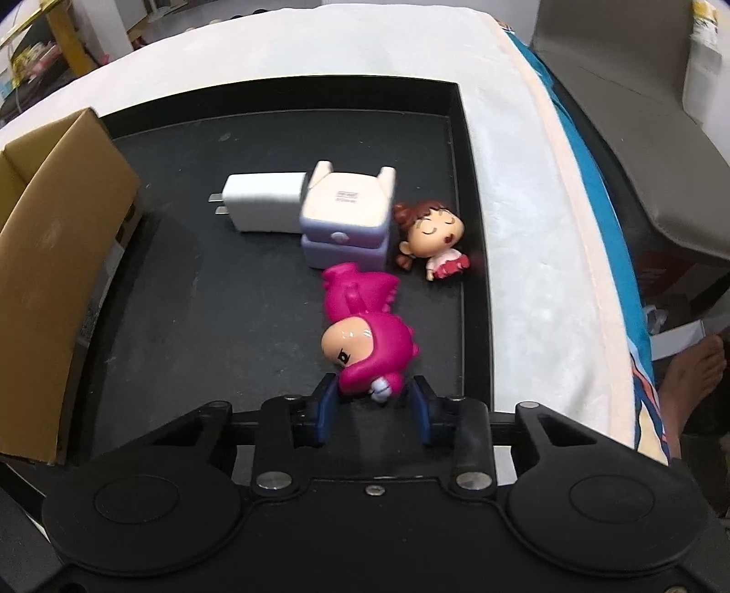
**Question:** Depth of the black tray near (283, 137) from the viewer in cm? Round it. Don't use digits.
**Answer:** twenty-four centimetres

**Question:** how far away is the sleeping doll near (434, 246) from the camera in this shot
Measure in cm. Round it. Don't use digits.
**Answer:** seventeen centimetres

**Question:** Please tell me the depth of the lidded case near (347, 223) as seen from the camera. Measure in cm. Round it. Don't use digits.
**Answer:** fifteen centimetres

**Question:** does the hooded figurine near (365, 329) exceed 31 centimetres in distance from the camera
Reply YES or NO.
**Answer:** NO

